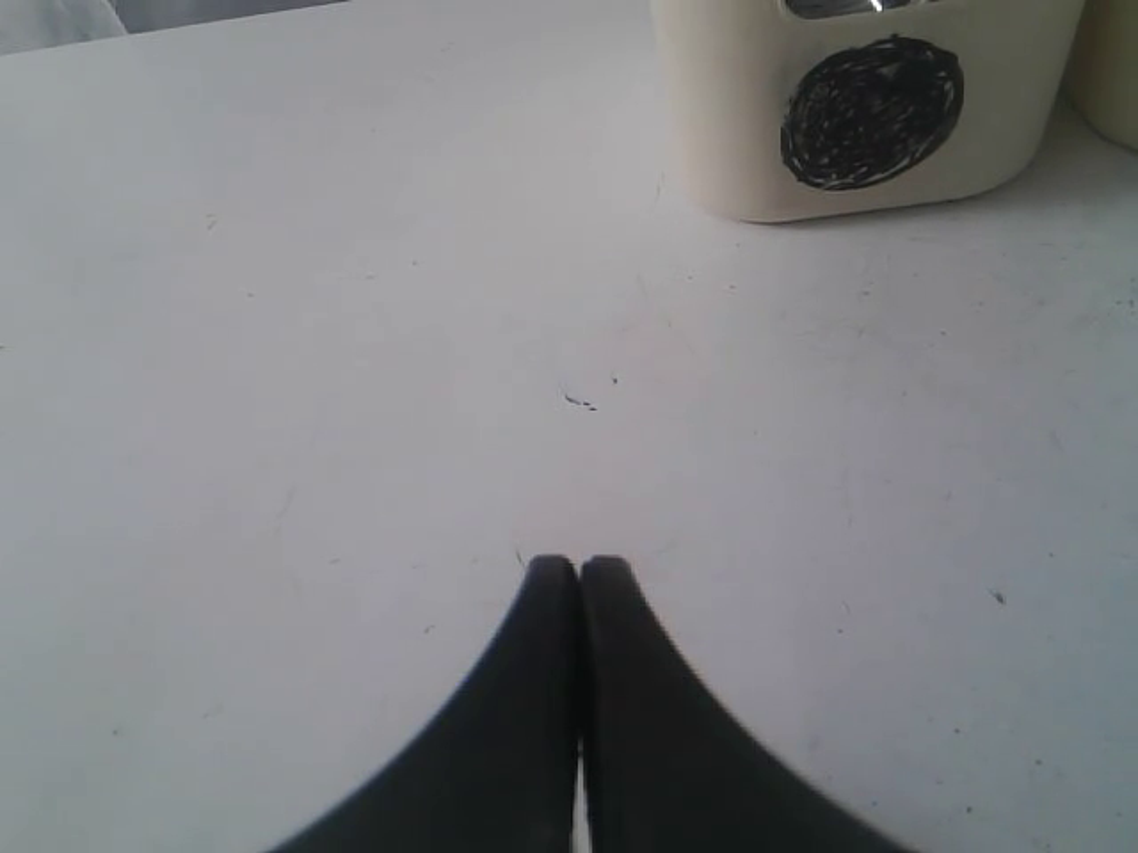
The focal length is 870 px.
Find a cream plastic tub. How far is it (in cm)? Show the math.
Location: (918, 102)
Endpoints: (673, 111), (1049, 111)
Span in the image = 1049 − 673 = 376 px
Physical span ≈ 14.5 cm
Distance = focal length × physical span ÷ span in the image = 870 × 14.5 ÷ 376 = 33.6 cm
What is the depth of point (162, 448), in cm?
33.6
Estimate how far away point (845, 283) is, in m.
0.345
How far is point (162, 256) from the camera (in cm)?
43.7
